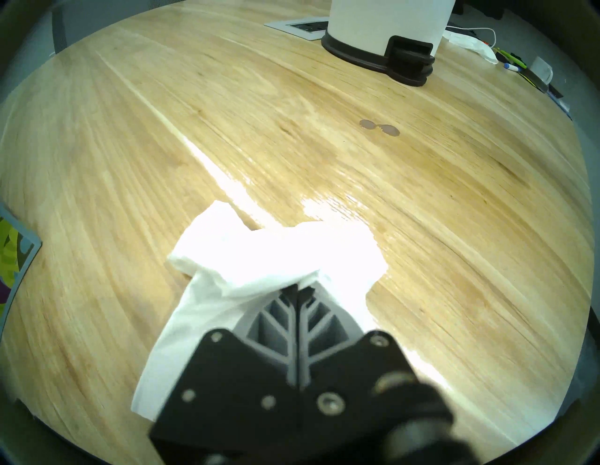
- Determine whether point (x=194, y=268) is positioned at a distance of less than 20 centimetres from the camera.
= Yes.
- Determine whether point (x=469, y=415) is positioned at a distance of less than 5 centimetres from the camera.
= No.
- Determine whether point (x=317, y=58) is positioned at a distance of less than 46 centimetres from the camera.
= Yes.
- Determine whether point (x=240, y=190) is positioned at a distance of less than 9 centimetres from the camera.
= No.
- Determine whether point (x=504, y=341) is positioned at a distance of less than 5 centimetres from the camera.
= No.
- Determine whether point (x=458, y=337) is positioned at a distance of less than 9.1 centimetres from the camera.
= No.
